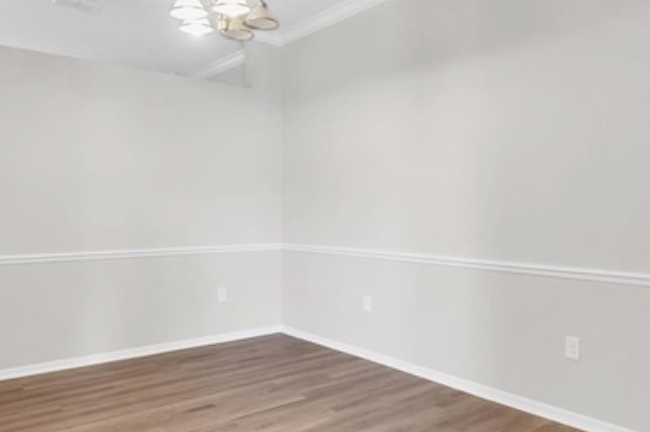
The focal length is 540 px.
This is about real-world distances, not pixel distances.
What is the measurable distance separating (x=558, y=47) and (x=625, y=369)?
1.75 m

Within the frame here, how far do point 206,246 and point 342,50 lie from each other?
2037mm

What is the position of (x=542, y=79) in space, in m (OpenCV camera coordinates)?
(1.25, -0.78, 3.01)

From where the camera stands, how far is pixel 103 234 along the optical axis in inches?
166

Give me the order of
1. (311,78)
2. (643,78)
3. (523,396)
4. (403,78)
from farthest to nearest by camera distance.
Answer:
1. (311,78)
2. (403,78)
3. (523,396)
4. (643,78)

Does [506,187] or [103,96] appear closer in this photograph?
[506,187]

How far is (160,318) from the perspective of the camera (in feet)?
14.6

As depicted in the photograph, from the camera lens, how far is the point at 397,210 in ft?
13.0

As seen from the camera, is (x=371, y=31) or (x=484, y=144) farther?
(x=371, y=31)

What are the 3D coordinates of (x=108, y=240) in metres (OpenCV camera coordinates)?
(-1.68, 0.19, 4.23)

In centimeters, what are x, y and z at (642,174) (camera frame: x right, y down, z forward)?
(157, -21, 261)

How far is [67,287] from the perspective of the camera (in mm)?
4047

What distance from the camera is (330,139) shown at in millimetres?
4582

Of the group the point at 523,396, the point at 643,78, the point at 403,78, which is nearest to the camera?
the point at 643,78

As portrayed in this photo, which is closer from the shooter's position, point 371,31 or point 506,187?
point 506,187

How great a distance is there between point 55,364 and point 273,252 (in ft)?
6.57

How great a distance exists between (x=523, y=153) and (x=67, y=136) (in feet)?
10.6

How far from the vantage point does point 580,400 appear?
2848 millimetres

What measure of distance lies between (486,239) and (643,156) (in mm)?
1022

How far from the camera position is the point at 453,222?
3536 mm

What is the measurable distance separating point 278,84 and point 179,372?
275 cm

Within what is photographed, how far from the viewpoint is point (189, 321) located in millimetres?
4595

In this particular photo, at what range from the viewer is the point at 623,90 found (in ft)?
8.78
